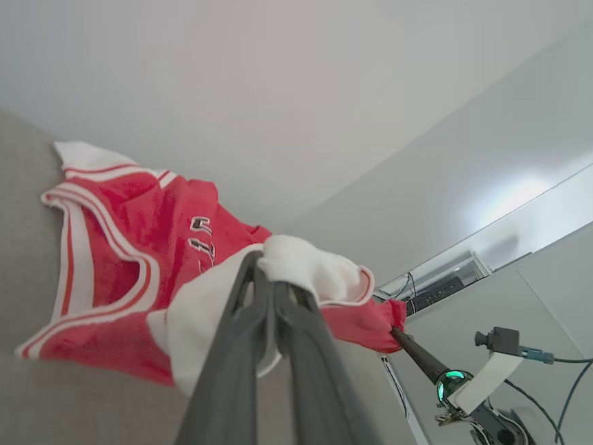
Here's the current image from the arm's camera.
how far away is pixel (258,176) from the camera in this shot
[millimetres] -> 578 millimetres
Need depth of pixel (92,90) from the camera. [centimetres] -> 36.9 centimetres
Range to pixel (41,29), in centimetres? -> 30.5 centimetres
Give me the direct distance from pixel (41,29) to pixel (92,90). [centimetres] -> 7.6 centimetres
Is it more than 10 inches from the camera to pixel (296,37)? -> Yes
